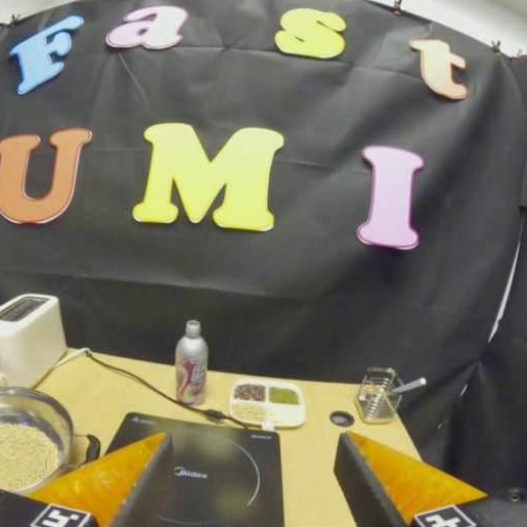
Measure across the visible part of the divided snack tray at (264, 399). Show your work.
Real size ≈ 15.8 cm
Edge pixels: (230, 398), (304, 407)
Size in the image = sqrt((304 - 230)^2 + (407 - 398)^2) = 75 px
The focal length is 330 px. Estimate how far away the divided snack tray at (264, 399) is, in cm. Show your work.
Depth = focal length * real size / size in the image = 330 * 15.8 / 75 = 69.5 cm
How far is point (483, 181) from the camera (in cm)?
70.8
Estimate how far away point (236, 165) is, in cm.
76.7
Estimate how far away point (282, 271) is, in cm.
83.9
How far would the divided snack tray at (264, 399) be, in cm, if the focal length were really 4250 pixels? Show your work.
Depth = focal length * real size / size in the image = 4250 * 15.8 / 75 = 895.3 cm
